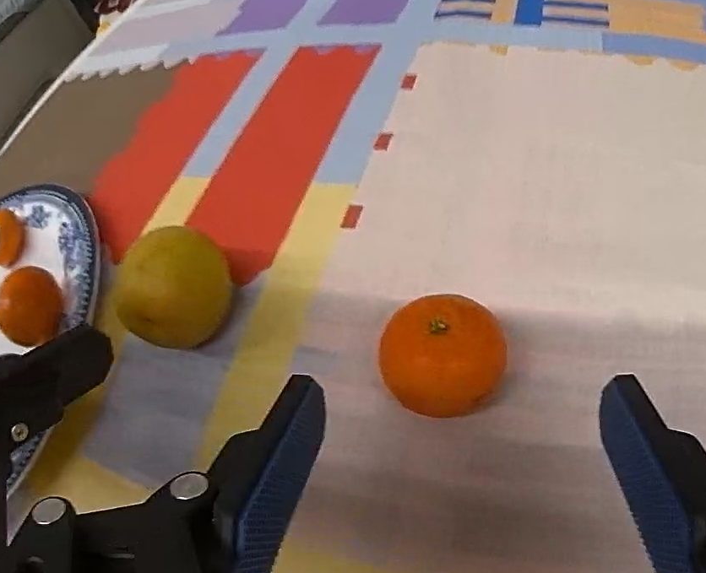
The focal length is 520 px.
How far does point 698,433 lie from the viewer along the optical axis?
0.144m

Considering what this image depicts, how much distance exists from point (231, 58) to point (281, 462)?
32.7 cm

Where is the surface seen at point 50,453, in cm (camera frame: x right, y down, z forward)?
(-14.6, 7.9, 20.7)

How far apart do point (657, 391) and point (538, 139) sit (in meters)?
0.134

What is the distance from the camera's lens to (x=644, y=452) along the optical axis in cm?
8.1

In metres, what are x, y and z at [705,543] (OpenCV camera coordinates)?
(0.051, 0.041, 0.059)

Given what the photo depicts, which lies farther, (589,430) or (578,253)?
(578,253)

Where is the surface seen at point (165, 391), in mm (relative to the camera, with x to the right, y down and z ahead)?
(-81, 45, 209)

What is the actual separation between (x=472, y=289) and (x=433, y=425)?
0.057m

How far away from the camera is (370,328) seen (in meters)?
0.201

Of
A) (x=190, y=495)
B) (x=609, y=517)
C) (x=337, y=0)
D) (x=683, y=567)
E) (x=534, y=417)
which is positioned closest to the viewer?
(x=683, y=567)

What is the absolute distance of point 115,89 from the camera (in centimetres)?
37.2

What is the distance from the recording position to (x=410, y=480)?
0.546ft

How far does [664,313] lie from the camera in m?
0.171

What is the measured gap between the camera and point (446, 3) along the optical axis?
0.323 metres

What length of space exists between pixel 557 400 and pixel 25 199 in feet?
1.103

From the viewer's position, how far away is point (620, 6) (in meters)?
0.285

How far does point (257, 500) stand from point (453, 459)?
0.326ft

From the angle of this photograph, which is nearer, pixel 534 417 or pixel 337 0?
pixel 534 417

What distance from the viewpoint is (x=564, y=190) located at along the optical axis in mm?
213

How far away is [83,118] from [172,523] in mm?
381

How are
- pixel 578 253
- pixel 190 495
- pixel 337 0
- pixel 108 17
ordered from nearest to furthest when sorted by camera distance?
pixel 190 495 → pixel 578 253 → pixel 337 0 → pixel 108 17

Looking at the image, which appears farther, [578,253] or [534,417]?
[578,253]
